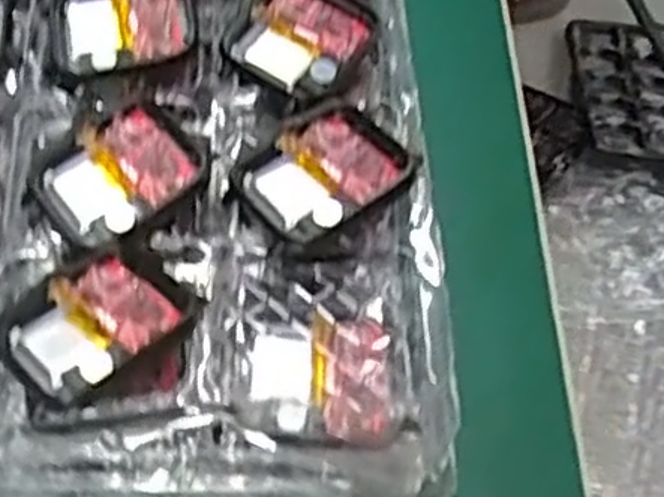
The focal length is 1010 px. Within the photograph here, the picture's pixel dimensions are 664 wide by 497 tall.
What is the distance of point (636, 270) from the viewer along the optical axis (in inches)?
42.62

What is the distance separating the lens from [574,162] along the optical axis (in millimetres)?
1139

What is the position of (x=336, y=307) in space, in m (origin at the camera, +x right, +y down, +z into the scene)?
(0.001, 0.015, 0.264)

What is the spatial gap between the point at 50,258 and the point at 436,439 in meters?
0.108

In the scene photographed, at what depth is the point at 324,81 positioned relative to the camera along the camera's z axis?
0.294 metres

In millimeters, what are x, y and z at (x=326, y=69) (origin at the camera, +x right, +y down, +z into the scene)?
(-2, -53, 295)

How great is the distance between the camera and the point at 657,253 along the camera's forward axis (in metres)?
1.094

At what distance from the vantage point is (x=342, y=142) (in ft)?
0.908

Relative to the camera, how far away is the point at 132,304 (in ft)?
0.788

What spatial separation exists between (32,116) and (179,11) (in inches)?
2.13

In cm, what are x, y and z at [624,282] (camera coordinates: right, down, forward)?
(29.5, 3.2, 107.2)

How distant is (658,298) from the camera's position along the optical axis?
1069 millimetres

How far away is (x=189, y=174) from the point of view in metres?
0.265

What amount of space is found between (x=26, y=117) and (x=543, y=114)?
3.151ft

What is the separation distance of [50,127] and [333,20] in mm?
92

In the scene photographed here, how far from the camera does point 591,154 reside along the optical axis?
1.147 metres
